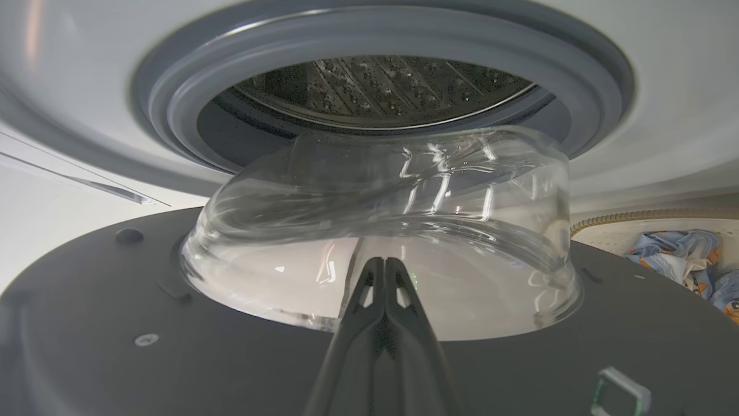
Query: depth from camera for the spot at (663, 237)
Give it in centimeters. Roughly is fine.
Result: roughly 43 centimeters
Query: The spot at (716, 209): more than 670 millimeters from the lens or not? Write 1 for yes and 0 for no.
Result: 0
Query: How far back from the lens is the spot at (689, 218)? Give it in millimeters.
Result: roughly 343 millimeters
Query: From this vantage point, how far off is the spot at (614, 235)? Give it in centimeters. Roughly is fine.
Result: roughly 45 centimeters
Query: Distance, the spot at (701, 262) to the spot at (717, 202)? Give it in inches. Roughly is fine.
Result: roughly 4 inches
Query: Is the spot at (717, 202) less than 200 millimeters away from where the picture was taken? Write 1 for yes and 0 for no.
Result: 0
